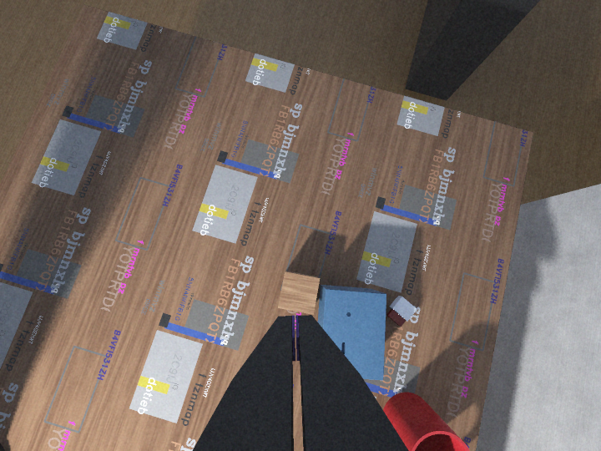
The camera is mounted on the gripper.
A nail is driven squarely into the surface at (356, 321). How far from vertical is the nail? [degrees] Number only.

0

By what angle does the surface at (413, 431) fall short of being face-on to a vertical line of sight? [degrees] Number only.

90

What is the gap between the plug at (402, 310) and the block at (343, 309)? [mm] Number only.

22

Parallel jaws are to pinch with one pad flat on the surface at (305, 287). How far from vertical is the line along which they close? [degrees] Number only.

0

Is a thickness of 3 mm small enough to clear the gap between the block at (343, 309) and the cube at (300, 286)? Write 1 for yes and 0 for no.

1

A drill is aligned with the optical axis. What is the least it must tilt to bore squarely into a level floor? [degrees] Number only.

8

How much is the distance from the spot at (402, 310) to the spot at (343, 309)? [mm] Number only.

106

